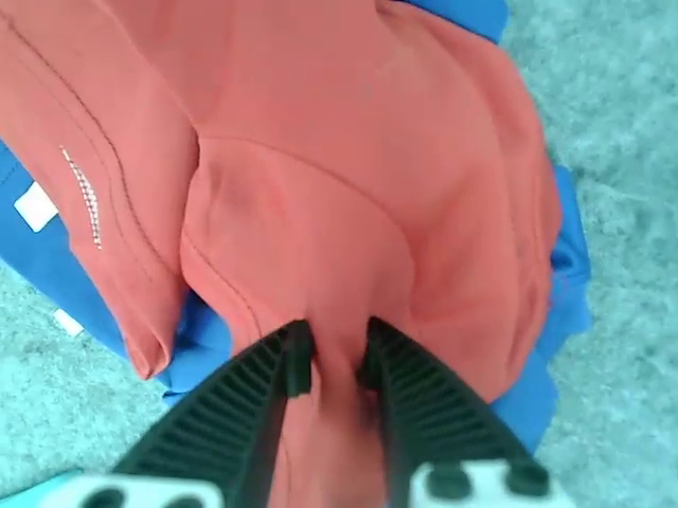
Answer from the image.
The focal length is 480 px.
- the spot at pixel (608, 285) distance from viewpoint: 177 millimetres
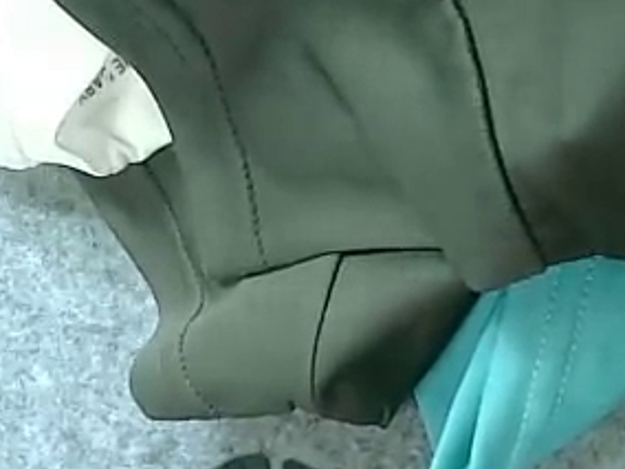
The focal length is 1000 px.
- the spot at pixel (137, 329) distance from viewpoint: 236 millimetres
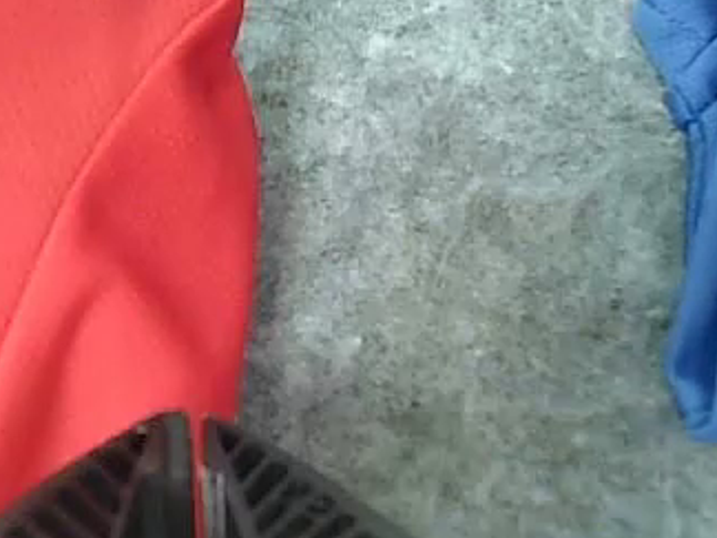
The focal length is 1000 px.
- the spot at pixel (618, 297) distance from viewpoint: 192 millimetres
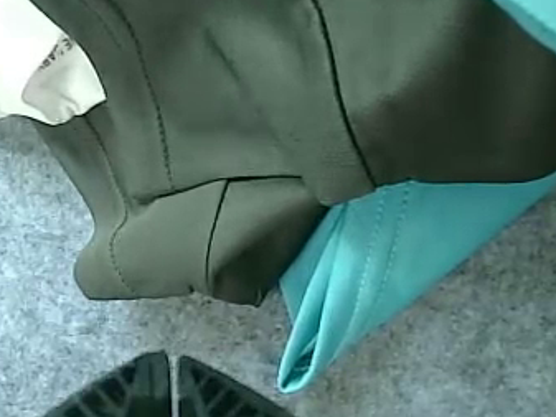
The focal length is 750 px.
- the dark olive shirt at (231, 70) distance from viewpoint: 184 millimetres
